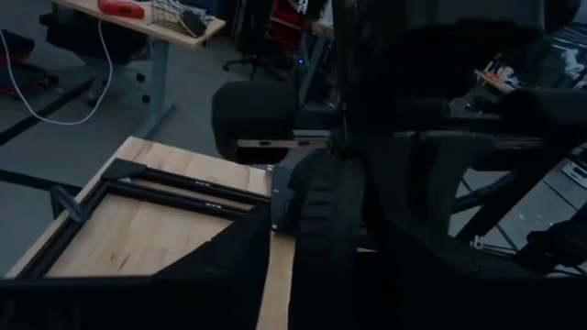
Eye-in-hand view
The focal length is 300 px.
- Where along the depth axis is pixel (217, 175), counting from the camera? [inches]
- That's 26.1 inches.
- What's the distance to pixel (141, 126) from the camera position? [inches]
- It's about 85.3 inches away.
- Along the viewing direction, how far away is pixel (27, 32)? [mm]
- Estimated at 2219 millimetres.
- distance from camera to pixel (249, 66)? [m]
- 3.886 metres from the camera.
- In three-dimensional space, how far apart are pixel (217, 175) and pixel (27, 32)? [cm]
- 263.0 centimetres
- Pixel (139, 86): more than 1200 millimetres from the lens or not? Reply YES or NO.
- YES.
